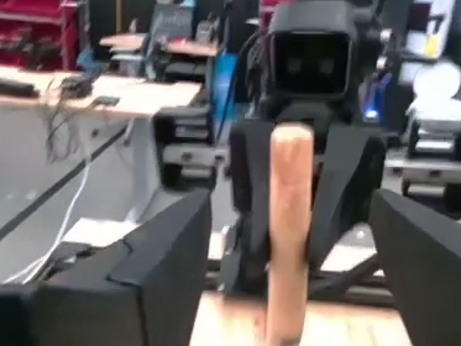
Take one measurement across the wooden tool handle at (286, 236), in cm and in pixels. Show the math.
True span ≈ 1.5 cm
Edge pixels: (270, 236), (307, 237)
Span in the image = √((307 − 270)² + (237 − 236)²) = 37 px
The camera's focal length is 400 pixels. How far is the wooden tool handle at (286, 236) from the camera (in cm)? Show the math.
Distance = focal length × true span / span in the image = 400 × 1.5 / 37 = 16.2 cm
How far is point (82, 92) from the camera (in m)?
2.086
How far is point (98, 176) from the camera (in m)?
2.966
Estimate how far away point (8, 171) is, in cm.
292.7
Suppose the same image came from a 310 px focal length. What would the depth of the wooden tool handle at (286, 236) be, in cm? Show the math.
Distance = focal length × true span / span in the image = 310 × 1.5 / 37 = 12.6 cm
